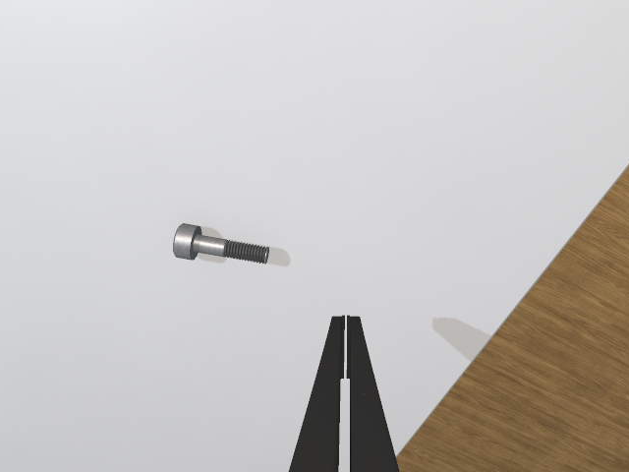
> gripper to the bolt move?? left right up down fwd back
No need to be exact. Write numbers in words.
left: six centimetres; up: one centimetre; forward: four centimetres
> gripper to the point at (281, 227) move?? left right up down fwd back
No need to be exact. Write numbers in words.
left: three centimetres; up: two centimetres; forward: five centimetres
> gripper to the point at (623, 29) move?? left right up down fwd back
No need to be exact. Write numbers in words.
right: ten centimetres; up: ten centimetres; forward: five centimetres
